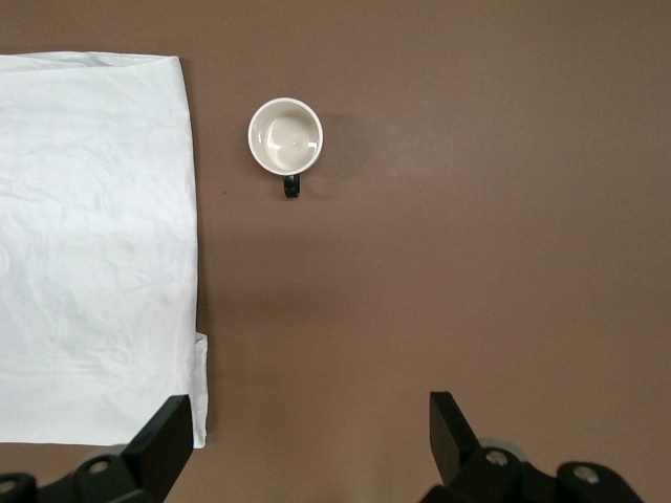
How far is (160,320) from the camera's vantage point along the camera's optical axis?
0.63m

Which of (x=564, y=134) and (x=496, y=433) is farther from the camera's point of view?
(x=496, y=433)

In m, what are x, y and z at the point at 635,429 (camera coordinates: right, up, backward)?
(0.482, -0.285, -0.651)

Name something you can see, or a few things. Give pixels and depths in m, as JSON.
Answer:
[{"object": "cloth", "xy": [95, 241], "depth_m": 0.612}, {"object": "mug", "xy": [285, 135], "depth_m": 0.585}]

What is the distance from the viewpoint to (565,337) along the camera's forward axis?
0.63m

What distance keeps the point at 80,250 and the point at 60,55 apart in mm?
283

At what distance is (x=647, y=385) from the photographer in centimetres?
63.8

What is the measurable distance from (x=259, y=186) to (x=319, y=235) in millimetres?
116

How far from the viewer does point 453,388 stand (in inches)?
25.52

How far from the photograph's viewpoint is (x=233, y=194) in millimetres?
610

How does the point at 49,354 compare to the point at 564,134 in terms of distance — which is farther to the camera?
the point at 49,354

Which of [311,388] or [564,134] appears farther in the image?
[311,388]

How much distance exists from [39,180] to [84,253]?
123 mm

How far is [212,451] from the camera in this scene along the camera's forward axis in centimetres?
67.7

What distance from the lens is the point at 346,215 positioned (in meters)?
0.61

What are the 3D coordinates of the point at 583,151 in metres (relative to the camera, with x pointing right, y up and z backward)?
(0.356, 0.148, -0.584)

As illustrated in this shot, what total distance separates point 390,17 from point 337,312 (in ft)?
1.43

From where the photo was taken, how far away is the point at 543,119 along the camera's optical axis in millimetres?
579
